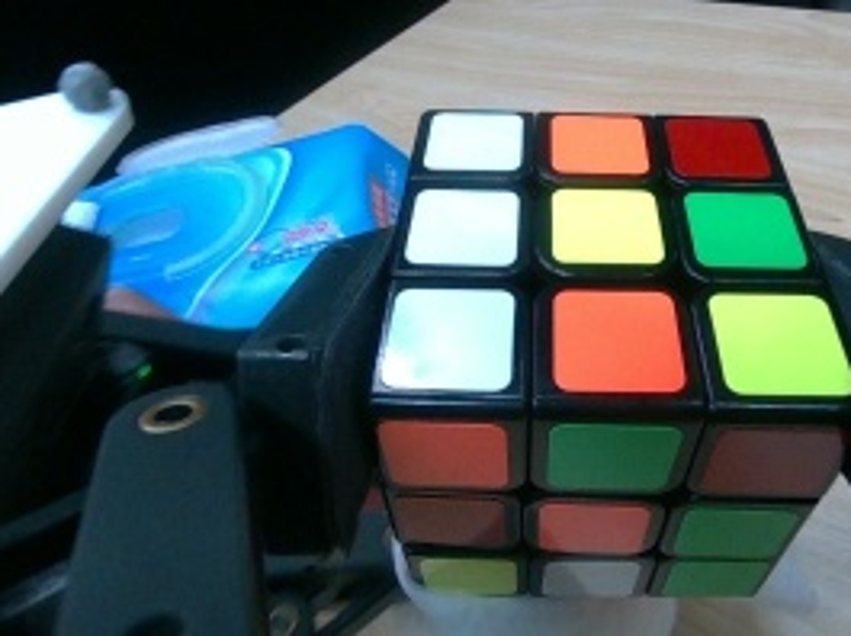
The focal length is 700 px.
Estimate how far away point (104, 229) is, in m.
0.317
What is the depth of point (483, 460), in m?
0.083
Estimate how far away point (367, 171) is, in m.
0.324
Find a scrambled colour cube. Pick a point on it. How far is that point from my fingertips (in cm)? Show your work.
Where the fingertips would meet: pixel (580, 290), depth ≈ 11.2 cm
Scrambled colour cube: pixel (614, 348), depth ≈ 8.1 cm
Forward = object depth - fingertip depth = 8.1 - 11.2 = -3.1 cm
Right of the fingertips ≈ 0.2 cm
Down from the fingertips ≈ 0.5 cm
Total distance = √(forward² + right² + down²) = √((-3.1)² + 0.2² + 0.5²) = 3.1 cm
